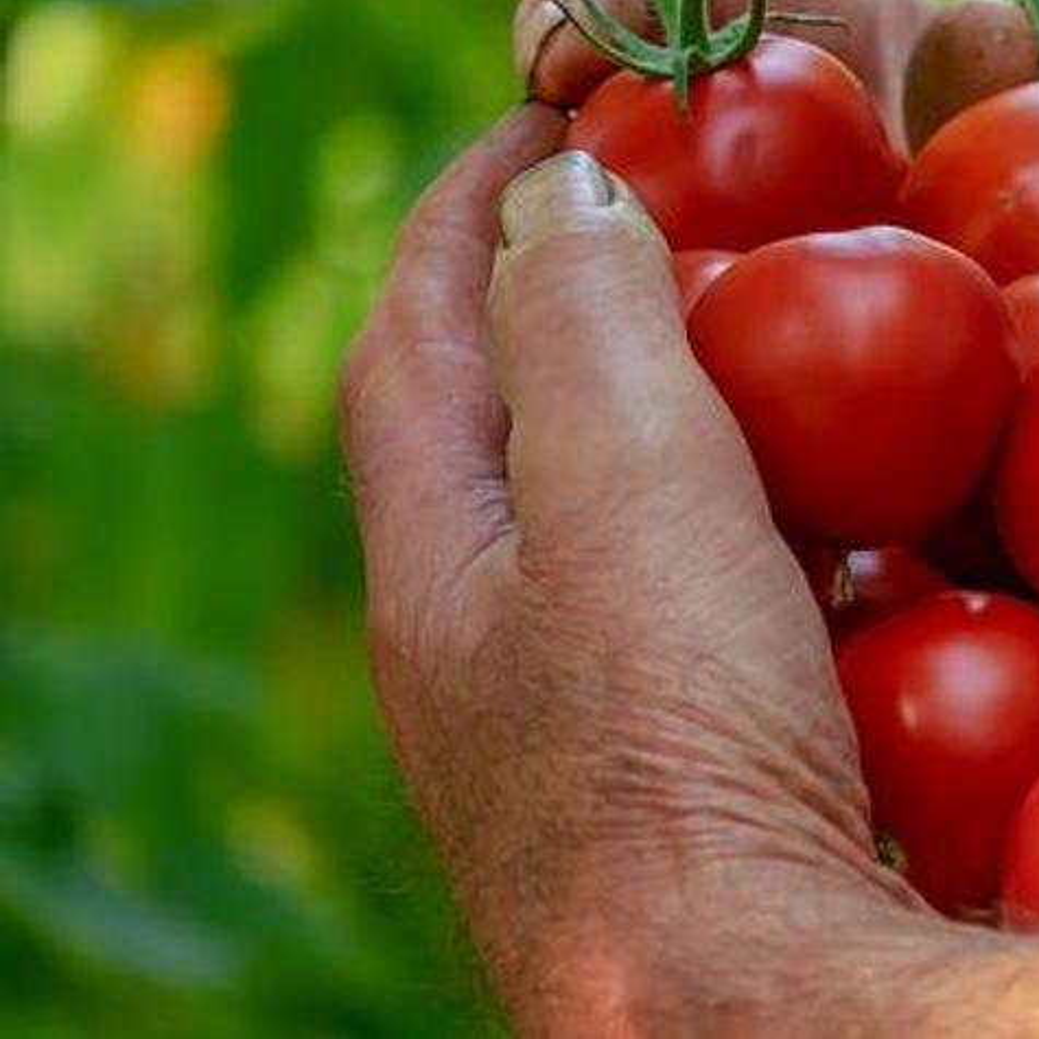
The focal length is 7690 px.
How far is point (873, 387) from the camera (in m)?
1.09
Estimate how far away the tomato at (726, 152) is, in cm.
114.5
